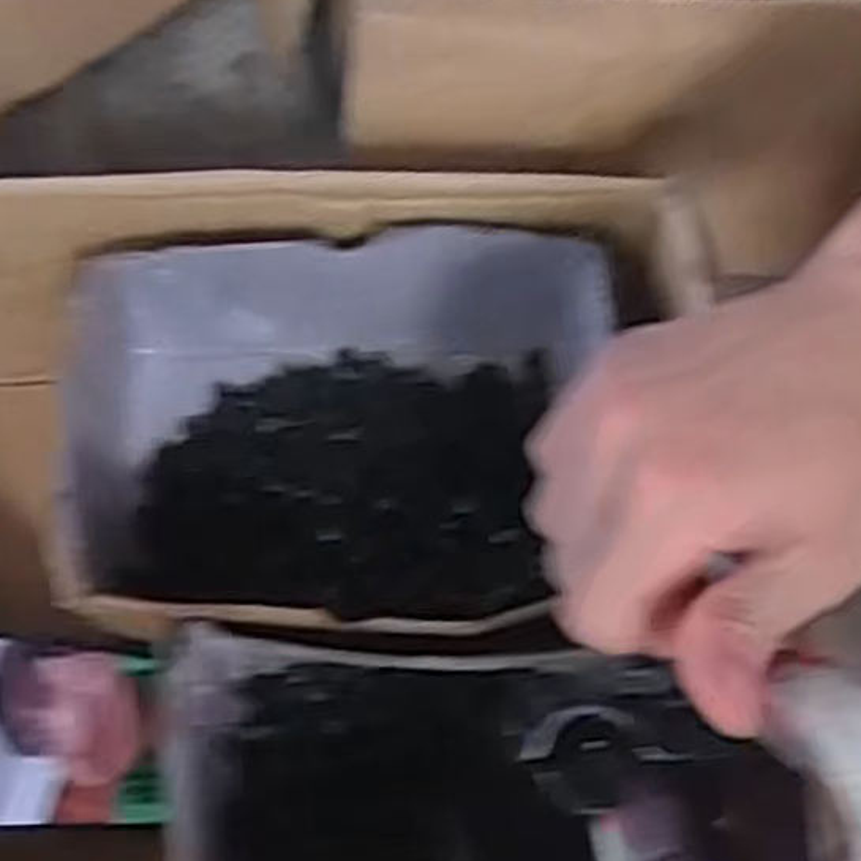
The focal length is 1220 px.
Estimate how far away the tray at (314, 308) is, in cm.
50.4
